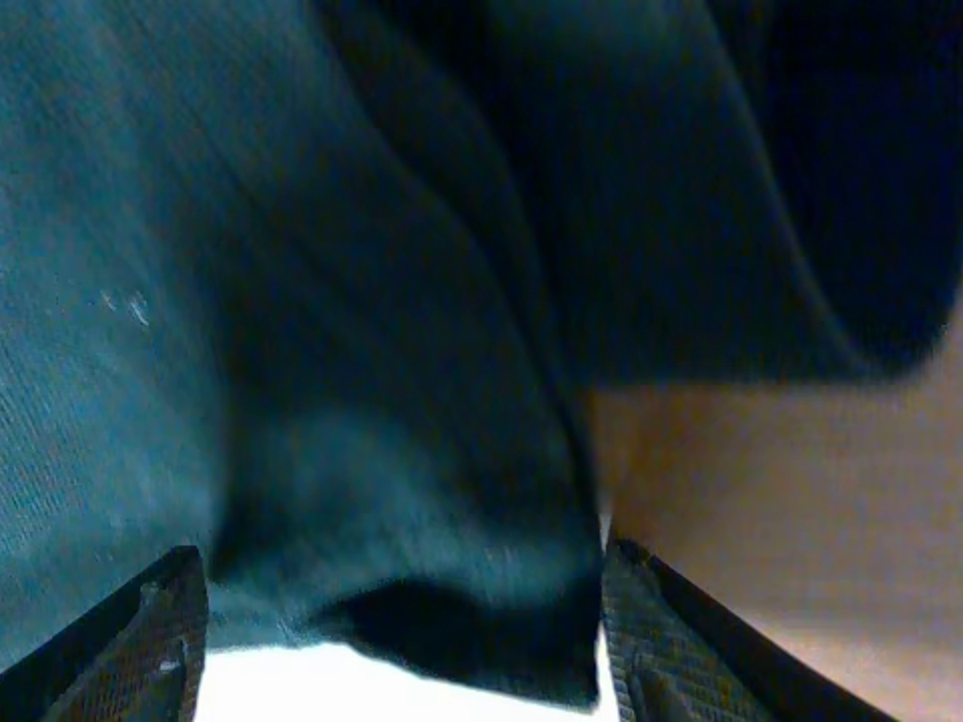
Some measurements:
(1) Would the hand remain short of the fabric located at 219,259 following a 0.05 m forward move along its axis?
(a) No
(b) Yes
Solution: (a) No
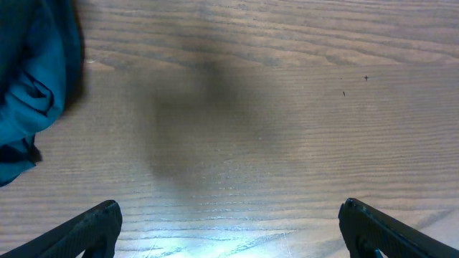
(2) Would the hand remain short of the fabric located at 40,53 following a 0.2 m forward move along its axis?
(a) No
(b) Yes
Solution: (a) No
